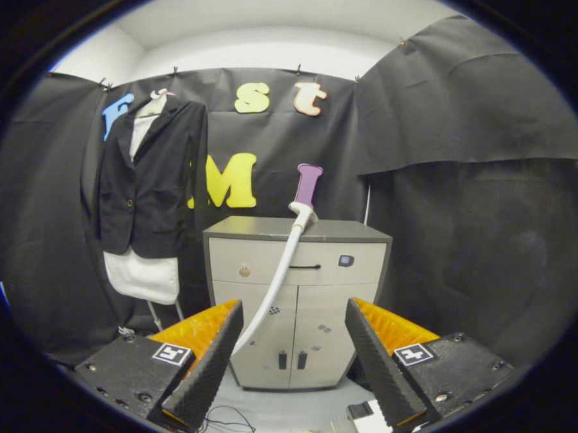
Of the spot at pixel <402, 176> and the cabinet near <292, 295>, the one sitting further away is the spot at pixel <402, 176>.
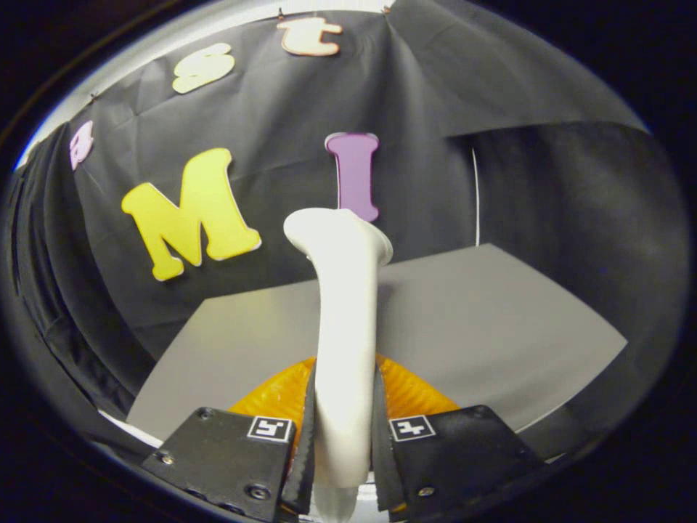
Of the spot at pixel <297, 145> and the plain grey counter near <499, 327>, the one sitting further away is the spot at pixel <297, 145>.
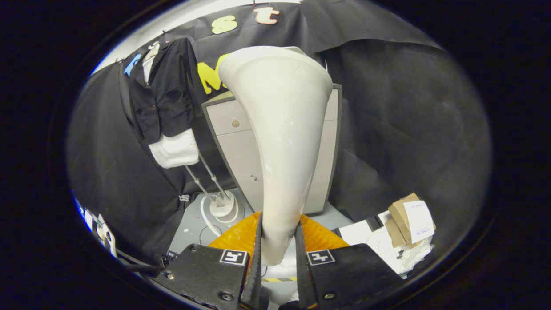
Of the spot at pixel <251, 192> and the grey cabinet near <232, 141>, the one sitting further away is the spot at pixel <251, 192>.
